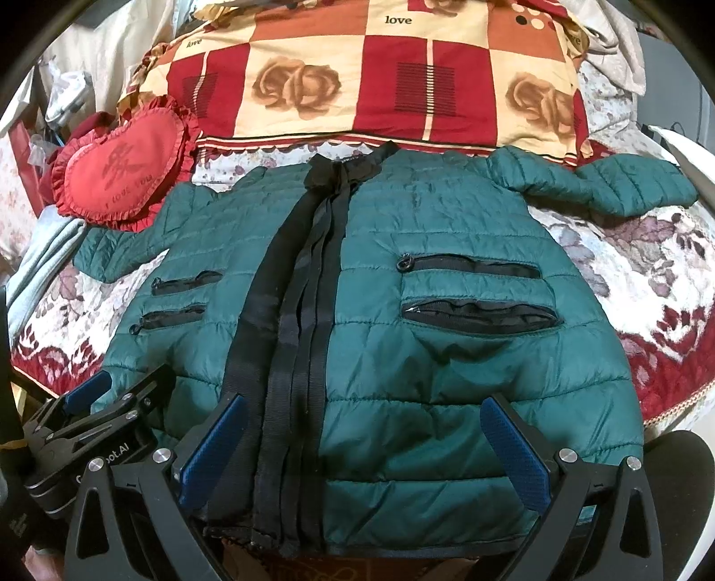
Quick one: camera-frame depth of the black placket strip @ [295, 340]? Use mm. 177 millimeters.
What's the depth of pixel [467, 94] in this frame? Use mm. Around 384 millimeters.
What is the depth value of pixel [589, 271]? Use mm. Approximately 211 millimeters.
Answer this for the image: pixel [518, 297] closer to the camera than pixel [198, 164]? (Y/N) Y
